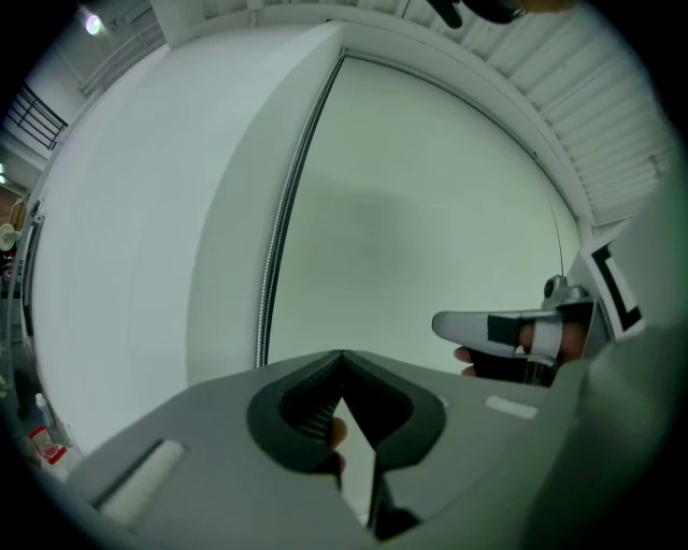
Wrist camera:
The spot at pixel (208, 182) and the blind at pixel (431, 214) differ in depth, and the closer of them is the spot at pixel (208, 182).
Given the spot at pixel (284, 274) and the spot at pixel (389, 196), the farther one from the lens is the spot at pixel (389, 196).
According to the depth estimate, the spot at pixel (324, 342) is 288 mm from the camera.
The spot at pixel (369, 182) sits 345 mm from the camera.
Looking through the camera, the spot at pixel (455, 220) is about 373 mm away.
